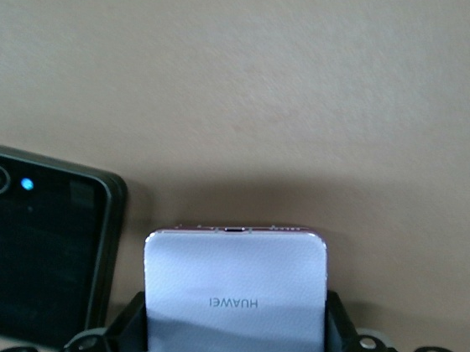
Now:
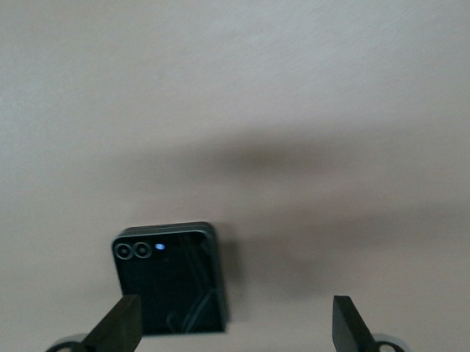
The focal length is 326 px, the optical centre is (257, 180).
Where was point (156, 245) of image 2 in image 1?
[22, 181]
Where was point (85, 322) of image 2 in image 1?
out of view
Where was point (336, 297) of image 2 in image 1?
on the gripper
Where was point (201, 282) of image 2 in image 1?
[73, 263]
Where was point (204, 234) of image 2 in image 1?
[105, 189]
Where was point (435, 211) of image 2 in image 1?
[456, 273]
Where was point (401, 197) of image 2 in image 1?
[416, 235]
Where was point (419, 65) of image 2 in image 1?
out of view
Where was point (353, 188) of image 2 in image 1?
[351, 199]
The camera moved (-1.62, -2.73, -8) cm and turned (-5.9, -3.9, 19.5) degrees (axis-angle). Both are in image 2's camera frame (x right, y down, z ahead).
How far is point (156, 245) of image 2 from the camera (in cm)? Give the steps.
Match in image 1: (22, 181)
Lens distortion: small
Corrected for the turn = (22, 181) rotated by (5.9, 3.9, -19.5) degrees = (63, 220)
Disparity in x = 63 - 156 = -93 px
Pixels from centre = 63 - 257 = -194 px
Depth = (focal length * move right - pixels from centre * move ahead) / disparity = (326 * (-1.62) - (-194) * (-8)) / (-93) = (-528.12 - 1552) / (-93) = -2080.12 / (-93) = 22.4 cm
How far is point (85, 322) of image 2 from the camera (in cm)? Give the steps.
Match in image 1: out of view, so can't triangulate
Depth by eye: about 25.7 cm
